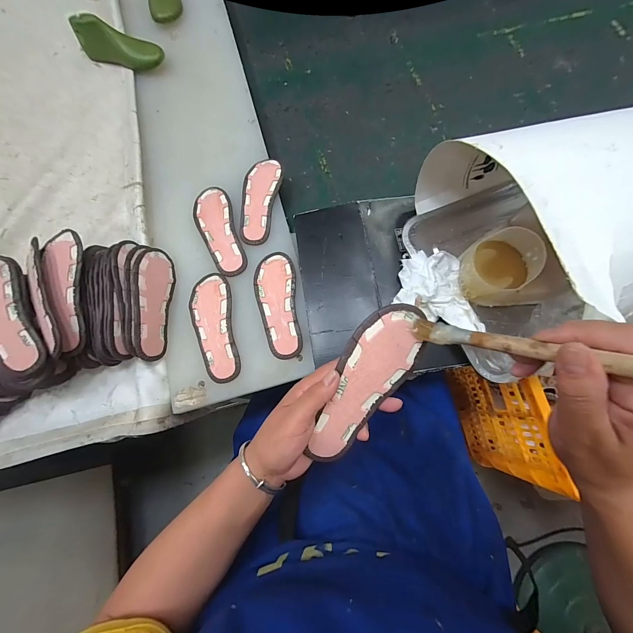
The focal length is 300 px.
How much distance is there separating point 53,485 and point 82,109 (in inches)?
34.82

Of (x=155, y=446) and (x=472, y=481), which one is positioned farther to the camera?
(x=155, y=446)

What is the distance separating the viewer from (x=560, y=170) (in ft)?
1.100

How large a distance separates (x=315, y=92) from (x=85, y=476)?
1200 mm

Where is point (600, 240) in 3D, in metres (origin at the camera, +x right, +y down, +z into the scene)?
(0.297, -0.080, 0.321)

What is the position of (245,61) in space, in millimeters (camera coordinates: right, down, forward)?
(-167, -596, 708)

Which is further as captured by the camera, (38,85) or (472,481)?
(38,85)

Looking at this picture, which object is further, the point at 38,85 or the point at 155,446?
the point at 155,446

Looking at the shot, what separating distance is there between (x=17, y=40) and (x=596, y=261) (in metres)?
1.186

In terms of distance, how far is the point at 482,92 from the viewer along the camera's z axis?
695mm

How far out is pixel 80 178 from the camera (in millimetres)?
585

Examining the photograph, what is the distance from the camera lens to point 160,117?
0.601 m

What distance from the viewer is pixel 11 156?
59.6cm

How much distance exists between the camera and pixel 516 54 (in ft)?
2.399

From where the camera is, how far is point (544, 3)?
77.5 centimetres

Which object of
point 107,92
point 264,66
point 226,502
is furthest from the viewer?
point 264,66

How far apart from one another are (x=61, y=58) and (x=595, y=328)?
103.1 centimetres

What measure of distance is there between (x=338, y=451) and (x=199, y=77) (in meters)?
0.756

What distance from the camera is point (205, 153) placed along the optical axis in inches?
22.08

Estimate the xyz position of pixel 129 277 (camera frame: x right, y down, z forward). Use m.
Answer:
(-0.277, -0.058, 0.449)

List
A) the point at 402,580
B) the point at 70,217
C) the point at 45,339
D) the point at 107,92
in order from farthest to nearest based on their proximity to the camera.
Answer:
the point at 107,92
the point at 70,217
the point at 45,339
the point at 402,580

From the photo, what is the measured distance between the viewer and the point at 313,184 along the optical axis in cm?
62.1

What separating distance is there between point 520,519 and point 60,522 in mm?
1477
